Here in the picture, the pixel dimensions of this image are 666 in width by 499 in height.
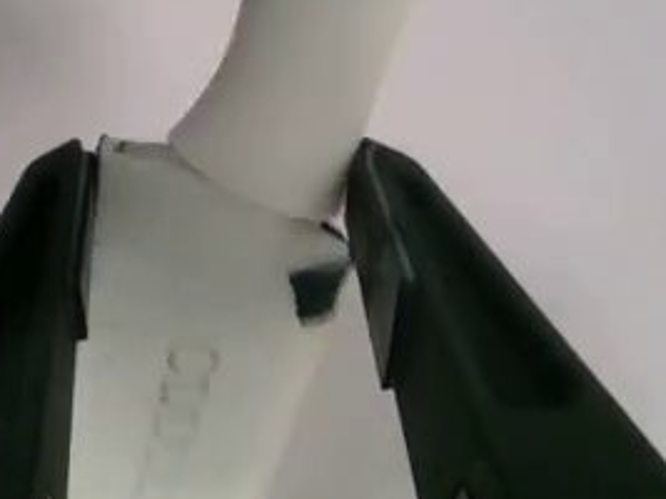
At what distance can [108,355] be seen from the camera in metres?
0.125

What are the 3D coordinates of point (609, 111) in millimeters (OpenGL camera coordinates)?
(93, 48, -302)

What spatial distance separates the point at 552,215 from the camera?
282 millimetres

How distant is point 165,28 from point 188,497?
0.618 ft

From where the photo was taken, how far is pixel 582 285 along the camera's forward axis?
27.4 cm

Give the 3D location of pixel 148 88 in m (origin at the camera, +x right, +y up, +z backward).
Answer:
(-0.064, 0.056, -0.274)

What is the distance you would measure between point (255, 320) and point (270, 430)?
0.082 ft

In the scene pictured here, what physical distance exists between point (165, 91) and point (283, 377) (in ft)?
0.556

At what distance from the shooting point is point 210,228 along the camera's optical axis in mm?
114

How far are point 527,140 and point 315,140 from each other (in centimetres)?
19.4

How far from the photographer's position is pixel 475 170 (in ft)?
0.930

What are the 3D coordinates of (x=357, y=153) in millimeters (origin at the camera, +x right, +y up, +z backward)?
(3, 13, -116)

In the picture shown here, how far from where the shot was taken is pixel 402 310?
10.1 cm

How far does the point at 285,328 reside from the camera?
12.5 centimetres

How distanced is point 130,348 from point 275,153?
39mm

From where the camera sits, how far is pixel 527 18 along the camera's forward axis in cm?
31.2

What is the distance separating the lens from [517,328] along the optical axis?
0.093 meters

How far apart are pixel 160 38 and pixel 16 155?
6.8 cm
